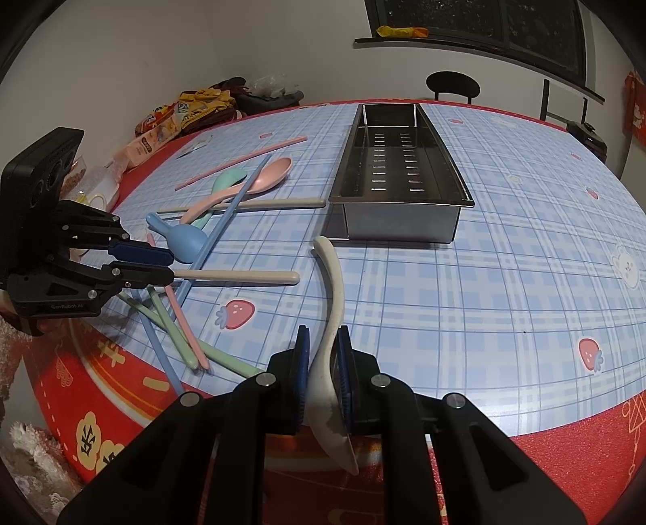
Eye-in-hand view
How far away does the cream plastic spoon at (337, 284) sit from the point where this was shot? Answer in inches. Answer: The depth of the cream plastic spoon at (337, 284) is 5.8in.
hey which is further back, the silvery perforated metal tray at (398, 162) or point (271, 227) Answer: Of the silvery perforated metal tray at (398, 162) and point (271, 227), the more remote from the camera is the silvery perforated metal tray at (398, 162).
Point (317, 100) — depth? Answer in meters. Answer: The camera is separated from point (317, 100) by 1.109m.
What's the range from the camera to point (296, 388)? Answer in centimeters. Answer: From the lens, point (296, 388) is about 8.0cm away.
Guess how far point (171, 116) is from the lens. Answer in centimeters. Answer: Measured from the camera, point (171, 116) is 66.7cm away.
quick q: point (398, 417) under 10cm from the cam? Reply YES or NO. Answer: YES
